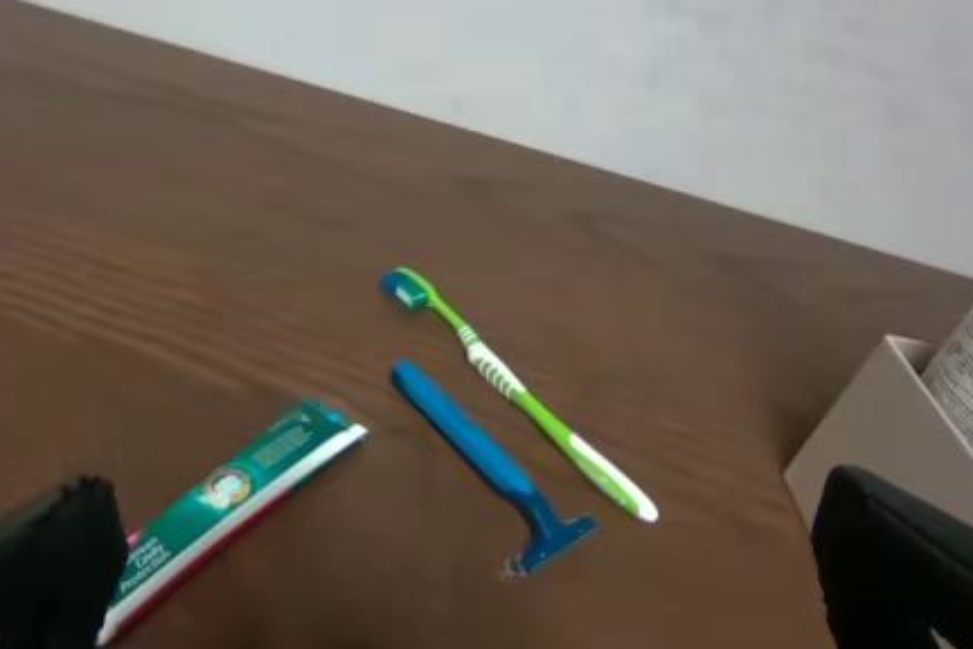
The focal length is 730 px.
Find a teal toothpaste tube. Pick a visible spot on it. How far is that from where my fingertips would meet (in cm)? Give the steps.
Where the fingertips would meet: pixel (445, 509), depth: about 9.5 cm
Teal toothpaste tube: pixel (314, 436), depth: about 29.4 cm
Ahead = object depth - fingertip depth = 29.4 - 9.5 = 19.9 cm
Right of the fingertips: about -5.5 cm
Down from the fingertips: about 4.1 cm
Straight-line distance = sqrt(ahead^2 + right^2 + down^2) = sqrt(19.9^2 + (-5.5)^2 + 4.1^2) = 21.0 cm
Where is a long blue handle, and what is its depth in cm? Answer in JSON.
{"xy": [498, 469], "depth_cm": 29.8}
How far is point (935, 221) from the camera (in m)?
0.596
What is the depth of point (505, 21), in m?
0.566
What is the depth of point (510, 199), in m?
0.533
